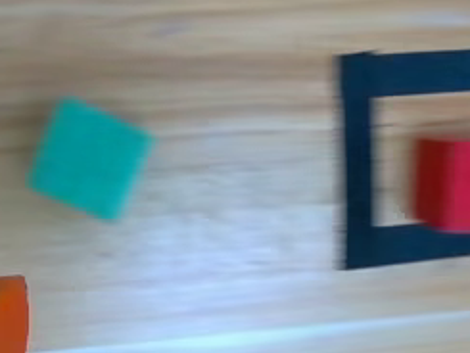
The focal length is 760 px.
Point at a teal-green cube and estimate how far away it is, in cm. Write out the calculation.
Pixel: (91, 154)
Edge pixels: (42, 139), (135, 179)
Size in pixels = √((135 - 42)² + (179 - 139)²) = 101 px
Physical size ≈ 4.0 cm
Depth = focal length · physical size / size in pixels = 760 · 4.0 / 101 = 30.1 cm
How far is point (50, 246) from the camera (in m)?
0.349
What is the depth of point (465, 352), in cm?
39.0
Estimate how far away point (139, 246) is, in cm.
35.5
